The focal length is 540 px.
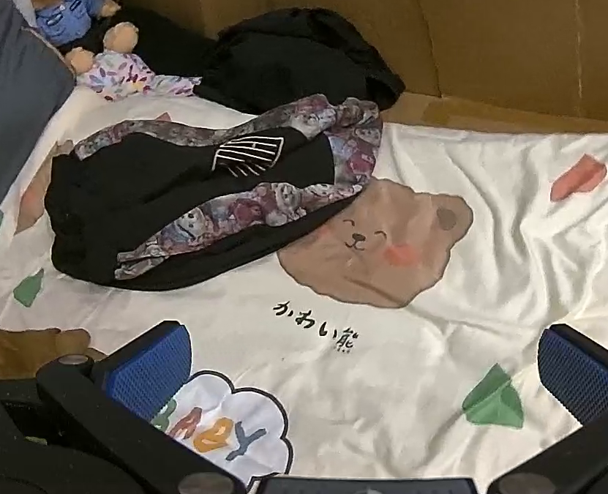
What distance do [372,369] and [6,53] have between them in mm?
723

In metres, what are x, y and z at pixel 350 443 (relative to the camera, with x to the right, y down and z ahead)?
(0.035, 0.163, 0.430)

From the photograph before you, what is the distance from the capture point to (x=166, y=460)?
66 millimetres

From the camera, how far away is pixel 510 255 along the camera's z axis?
0.502 meters

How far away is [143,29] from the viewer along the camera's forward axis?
94.9 centimetres

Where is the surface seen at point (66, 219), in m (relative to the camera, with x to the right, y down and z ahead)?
(-0.307, -0.030, 0.657)

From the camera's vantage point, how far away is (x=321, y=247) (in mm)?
588

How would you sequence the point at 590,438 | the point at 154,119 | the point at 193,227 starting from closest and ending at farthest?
the point at 590,438 < the point at 193,227 < the point at 154,119

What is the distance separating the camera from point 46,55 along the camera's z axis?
0.792m

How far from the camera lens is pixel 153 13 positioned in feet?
3.138

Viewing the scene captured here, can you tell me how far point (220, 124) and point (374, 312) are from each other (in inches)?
15.90

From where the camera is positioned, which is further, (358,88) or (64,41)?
(64,41)

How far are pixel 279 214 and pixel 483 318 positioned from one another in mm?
253

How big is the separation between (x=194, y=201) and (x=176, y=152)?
0.105 m

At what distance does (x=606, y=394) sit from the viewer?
0.092 metres

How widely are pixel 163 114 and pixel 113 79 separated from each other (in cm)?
19.4

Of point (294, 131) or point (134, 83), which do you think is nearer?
point (294, 131)

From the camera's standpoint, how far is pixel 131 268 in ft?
1.970

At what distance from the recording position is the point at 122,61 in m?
0.919

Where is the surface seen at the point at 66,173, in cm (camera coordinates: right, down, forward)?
(-34.3, -9.8, 72.8)

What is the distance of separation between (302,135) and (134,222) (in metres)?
0.224

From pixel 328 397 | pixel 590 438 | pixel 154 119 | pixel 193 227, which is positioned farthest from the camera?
pixel 154 119
